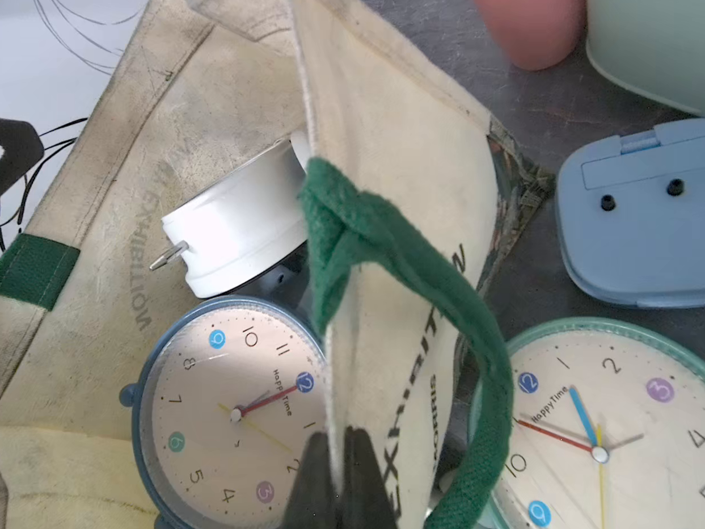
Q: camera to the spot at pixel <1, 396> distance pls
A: Somewhere near 8.3 in.
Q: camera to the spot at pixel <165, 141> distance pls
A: Somewhere near 9.7 in.
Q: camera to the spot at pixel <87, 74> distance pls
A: Somewhere near 18.1 in.
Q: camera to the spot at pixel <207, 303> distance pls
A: Somewhere near 8.8 in.
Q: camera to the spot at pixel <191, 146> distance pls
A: Somewhere near 10.0 in.
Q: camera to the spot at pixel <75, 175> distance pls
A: Somewhere near 8.8 in.
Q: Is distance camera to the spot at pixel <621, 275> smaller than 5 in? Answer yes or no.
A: no
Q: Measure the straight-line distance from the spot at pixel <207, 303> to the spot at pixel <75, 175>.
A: I get 4.4 in.
